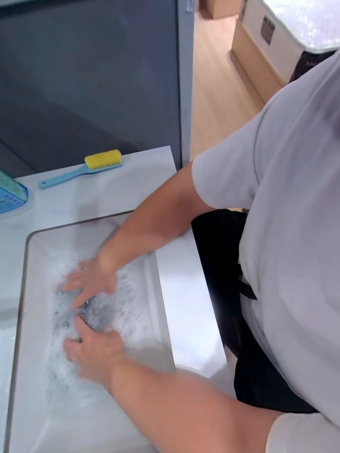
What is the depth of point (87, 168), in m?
0.452
